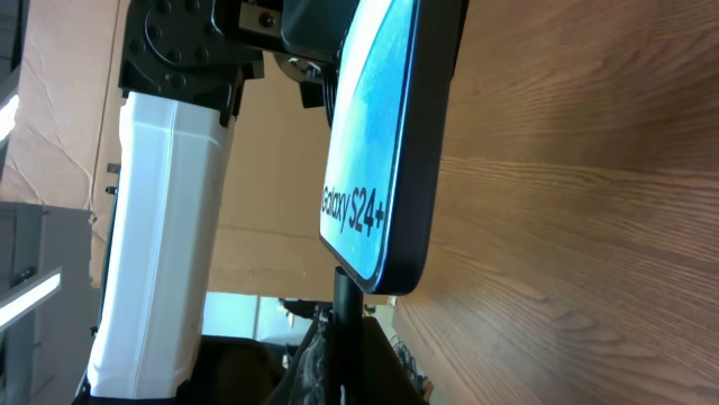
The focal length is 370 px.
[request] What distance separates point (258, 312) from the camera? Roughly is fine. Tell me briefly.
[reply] The camera's distance to point (258, 312) comes out to 3.47 m.
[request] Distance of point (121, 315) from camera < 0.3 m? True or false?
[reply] true
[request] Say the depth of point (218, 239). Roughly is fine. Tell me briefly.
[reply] The image puts point (218, 239) at a depth of 0.80 m.
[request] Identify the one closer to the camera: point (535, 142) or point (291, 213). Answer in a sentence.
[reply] For point (535, 142) versus point (291, 213), closer to the camera is point (535, 142).
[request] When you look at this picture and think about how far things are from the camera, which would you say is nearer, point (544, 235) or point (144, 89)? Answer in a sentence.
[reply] Comparing point (544, 235) and point (144, 89), the smaller distance from the camera belongs to point (144, 89).
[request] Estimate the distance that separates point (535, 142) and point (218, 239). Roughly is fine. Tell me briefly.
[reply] The distance from point (535, 142) to point (218, 239) is 0.65 m.
